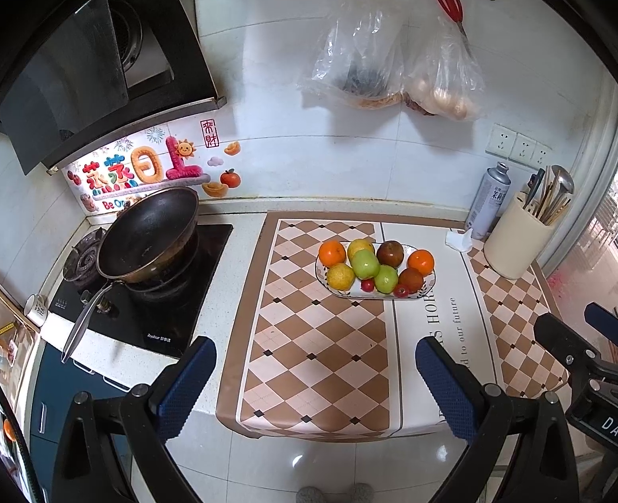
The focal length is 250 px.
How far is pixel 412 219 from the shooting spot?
68.1cm

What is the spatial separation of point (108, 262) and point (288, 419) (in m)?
0.544

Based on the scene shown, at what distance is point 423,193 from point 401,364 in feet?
1.563

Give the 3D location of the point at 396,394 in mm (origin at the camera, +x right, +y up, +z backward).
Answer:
(156, -253, -362)

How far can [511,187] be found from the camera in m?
0.547

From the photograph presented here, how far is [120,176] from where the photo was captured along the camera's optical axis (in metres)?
0.633

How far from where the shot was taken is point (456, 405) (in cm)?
6.5

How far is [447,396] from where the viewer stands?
7.3 centimetres

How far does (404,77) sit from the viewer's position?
14.76 inches

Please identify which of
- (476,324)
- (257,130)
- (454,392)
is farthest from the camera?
(257,130)

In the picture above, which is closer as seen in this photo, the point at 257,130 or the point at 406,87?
the point at 406,87

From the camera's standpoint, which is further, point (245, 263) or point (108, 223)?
point (108, 223)

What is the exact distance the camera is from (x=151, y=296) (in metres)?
0.517

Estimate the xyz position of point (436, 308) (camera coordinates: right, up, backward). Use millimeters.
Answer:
(283, -123, -477)

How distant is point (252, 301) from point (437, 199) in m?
0.587

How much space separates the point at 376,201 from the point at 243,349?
51.9 centimetres

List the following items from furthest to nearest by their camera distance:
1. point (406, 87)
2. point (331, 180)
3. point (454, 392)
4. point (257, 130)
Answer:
point (331, 180), point (257, 130), point (406, 87), point (454, 392)

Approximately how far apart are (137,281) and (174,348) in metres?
0.162

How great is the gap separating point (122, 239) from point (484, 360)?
93.5cm

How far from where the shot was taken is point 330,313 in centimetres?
48.7

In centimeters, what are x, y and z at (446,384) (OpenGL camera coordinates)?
(5.5, -5.2, -7.5)

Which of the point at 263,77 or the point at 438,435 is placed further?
the point at 438,435

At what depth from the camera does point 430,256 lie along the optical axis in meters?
0.501
